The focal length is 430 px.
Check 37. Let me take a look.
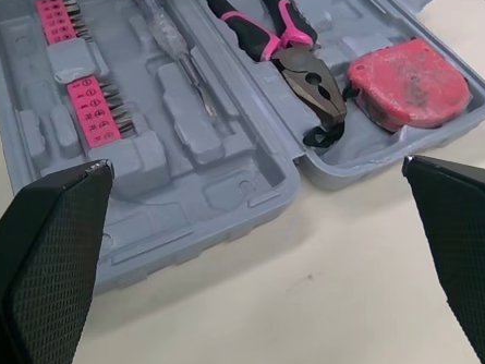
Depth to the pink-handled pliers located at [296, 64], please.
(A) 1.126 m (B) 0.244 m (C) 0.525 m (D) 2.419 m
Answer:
(B) 0.244 m
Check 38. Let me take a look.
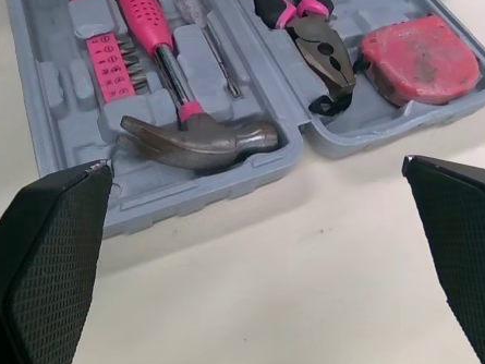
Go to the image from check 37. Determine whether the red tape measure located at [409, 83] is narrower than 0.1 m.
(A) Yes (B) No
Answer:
(A) Yes
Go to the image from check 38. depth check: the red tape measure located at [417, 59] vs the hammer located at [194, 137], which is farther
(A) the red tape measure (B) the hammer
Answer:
(A) the red tape measure
